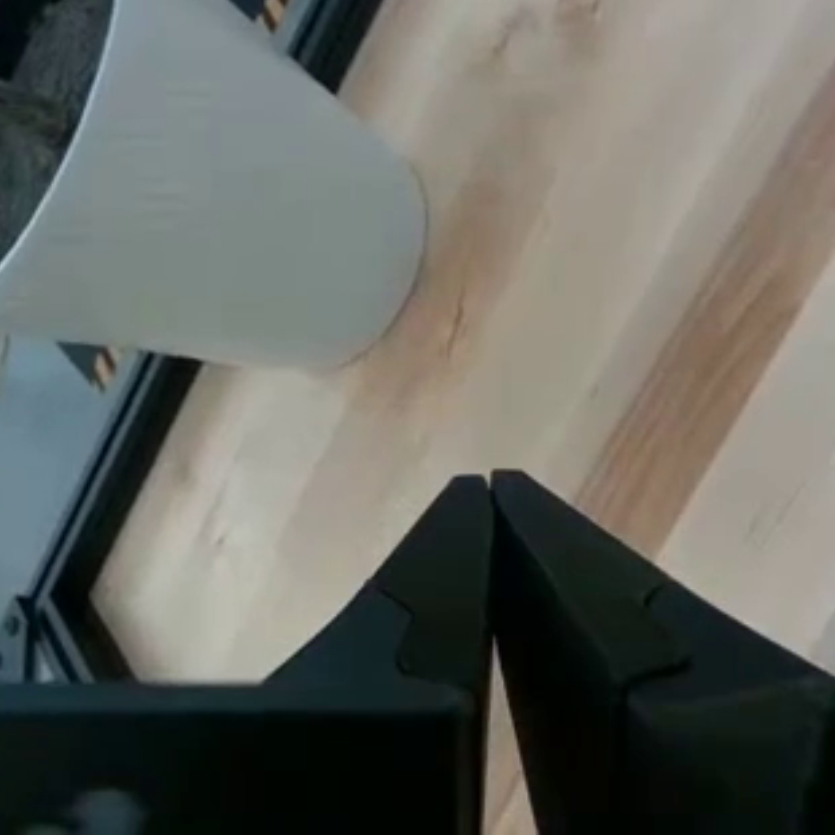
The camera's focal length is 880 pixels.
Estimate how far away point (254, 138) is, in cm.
24.3
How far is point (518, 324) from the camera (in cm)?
27.9
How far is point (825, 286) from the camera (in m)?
0.219
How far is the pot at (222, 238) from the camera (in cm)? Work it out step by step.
Real size ≈ 11.1 cm
Opposite edges: (16, 333), (276, 49)
Size in pixels = √((276 − 16)² + (333 − 49)²) = 385 px
Depth = focal length × real size ÷ size in pixels = 880 × 11.1 ÷ 385 = 25.4 cm
